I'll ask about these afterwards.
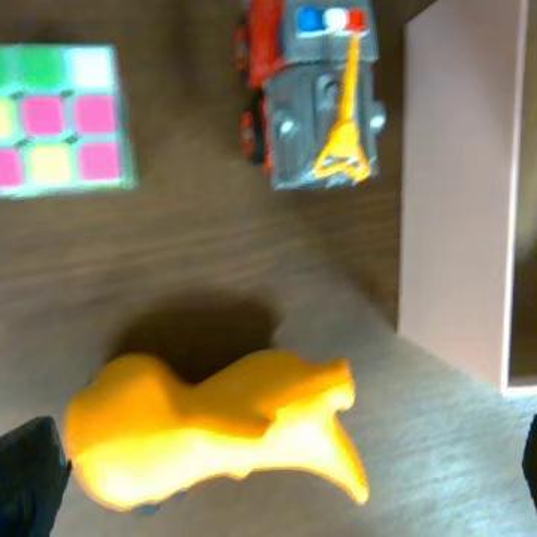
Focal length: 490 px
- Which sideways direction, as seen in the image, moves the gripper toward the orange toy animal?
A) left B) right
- A) left
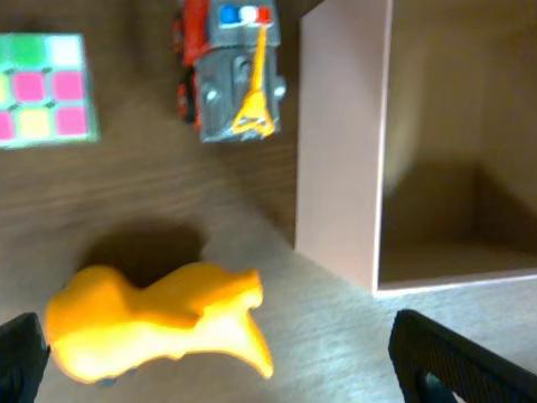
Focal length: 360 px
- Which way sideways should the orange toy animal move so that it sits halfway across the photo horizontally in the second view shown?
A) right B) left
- A) right
